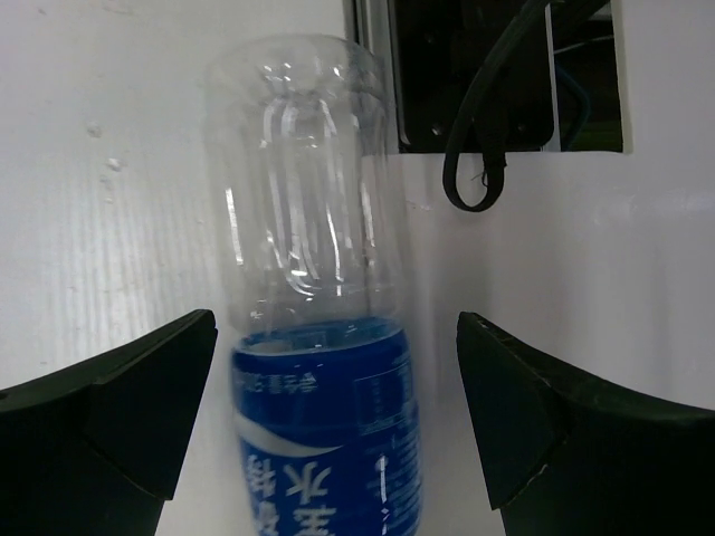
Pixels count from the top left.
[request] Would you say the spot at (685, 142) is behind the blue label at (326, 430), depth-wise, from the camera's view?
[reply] yes
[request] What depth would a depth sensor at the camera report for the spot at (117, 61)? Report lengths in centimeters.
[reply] approximately 17.7 cm
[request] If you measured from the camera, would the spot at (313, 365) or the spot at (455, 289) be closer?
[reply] the spot at (313, 365)
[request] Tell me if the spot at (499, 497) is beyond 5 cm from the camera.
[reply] yes
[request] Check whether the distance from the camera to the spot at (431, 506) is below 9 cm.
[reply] no
